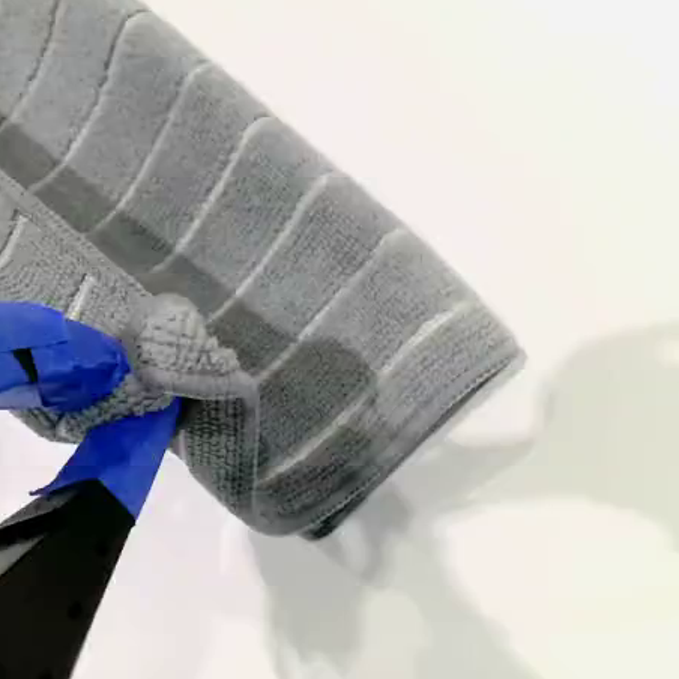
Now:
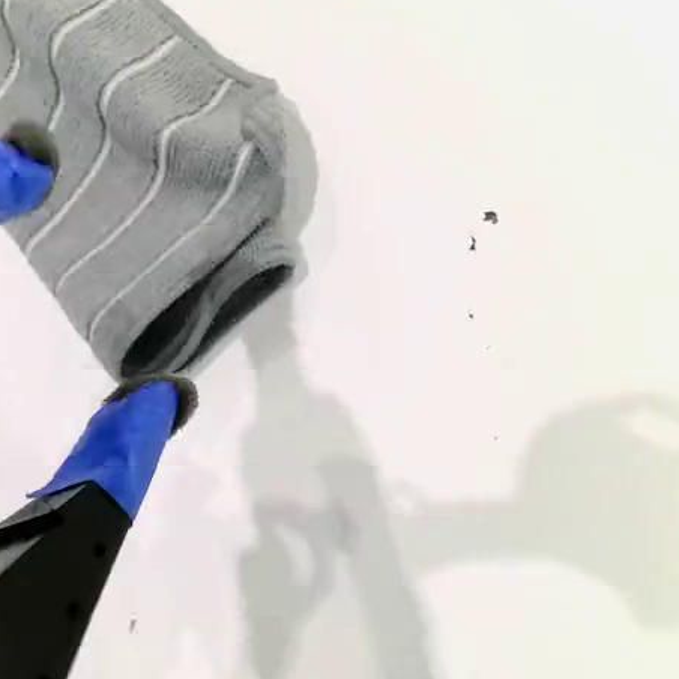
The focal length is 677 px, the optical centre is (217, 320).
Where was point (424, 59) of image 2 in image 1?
[592, 188]
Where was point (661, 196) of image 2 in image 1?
out of view
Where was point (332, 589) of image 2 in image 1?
out of view
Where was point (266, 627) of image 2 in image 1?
out of view
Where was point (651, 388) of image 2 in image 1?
out of view
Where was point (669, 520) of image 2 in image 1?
out of view
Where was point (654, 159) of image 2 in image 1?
out of view
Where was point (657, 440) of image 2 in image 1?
out of view
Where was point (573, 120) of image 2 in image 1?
out of view
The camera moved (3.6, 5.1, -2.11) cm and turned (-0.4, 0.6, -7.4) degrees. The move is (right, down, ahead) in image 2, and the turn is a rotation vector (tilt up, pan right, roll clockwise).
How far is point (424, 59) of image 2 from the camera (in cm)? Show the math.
Match in image 1: (592, 188)
Lens distortion: small
Corrected for the turn = (592, 188) rotated by (0.4, -0.6, 7.4) degrees = (597, 233)
Shift in y = 233 - 59 = 174 px
Pixels from centre = 233 - 320 = -87 px
Depth = (focal length * move down - pixels from centre * move ahead) / shift = (677 * 5.1 - (-87) * (-2.11)) / 174 = (3452.7 - 183.57) / 174 = 3269.13 / 174 = 18.8 cm
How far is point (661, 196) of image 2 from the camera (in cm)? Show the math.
Match in image 1: out of view, so can't triangulate
Estimated depth ~ 16.9 cm
